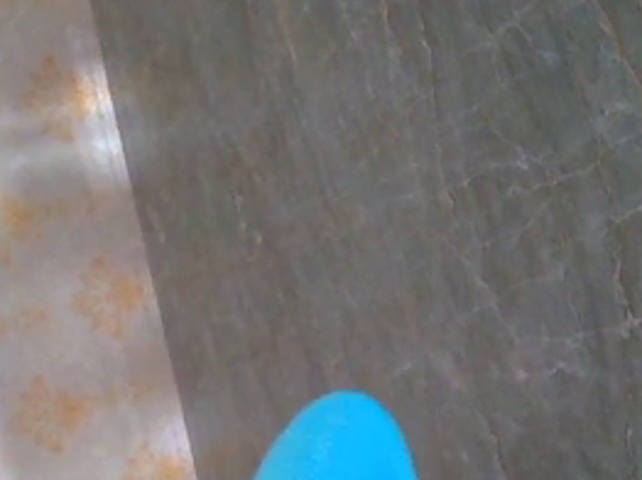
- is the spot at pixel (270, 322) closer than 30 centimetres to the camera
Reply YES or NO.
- NO.
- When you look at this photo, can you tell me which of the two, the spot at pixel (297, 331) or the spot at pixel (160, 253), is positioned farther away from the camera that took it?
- The spot at pixel (160, 253).
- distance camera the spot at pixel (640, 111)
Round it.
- Roughly 24 centimetres.
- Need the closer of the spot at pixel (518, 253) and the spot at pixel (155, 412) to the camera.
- The spot at pixel (518, 253).
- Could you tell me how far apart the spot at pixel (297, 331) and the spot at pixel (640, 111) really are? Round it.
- Roughly 26 centimetres.
